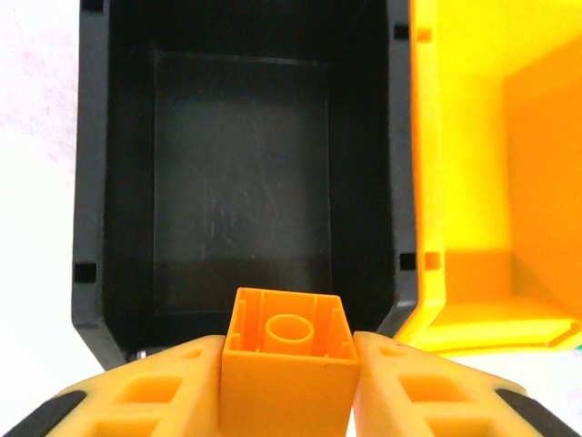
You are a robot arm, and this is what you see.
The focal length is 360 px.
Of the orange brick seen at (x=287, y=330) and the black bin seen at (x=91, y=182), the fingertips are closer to the orange brick.
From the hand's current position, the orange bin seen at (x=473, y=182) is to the right.
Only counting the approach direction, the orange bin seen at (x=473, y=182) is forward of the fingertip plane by 14.4 cm.
